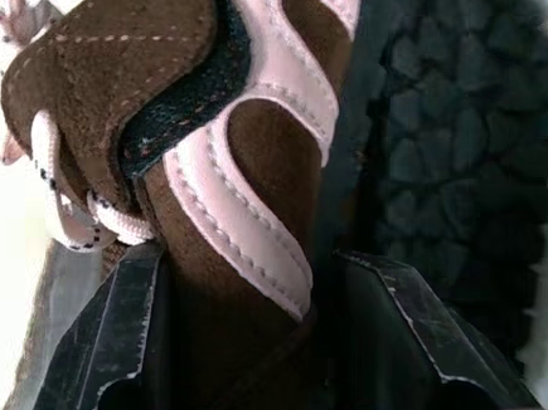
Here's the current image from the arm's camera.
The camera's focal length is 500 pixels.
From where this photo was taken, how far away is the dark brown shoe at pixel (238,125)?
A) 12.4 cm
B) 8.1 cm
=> B
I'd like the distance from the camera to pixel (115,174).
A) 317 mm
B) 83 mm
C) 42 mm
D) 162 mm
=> B
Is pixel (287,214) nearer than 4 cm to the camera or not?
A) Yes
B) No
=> B
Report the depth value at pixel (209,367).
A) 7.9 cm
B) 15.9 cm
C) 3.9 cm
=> A
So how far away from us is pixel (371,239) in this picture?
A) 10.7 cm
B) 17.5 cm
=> A
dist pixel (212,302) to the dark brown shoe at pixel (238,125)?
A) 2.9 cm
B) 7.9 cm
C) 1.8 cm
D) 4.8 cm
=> A
